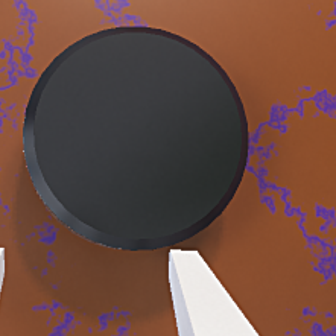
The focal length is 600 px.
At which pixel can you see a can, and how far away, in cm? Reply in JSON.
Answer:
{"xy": [136, 139], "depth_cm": 21.8}

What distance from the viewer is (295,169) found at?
266 millimetres

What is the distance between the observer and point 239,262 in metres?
0.26

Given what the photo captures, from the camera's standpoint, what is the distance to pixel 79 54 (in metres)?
0.22

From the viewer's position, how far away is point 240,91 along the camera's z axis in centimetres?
26.6

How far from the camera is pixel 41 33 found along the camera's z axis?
25.2 centimetres

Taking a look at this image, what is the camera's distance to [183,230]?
218mm

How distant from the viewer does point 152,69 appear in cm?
22.3

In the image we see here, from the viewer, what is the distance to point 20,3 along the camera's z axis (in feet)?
0.83
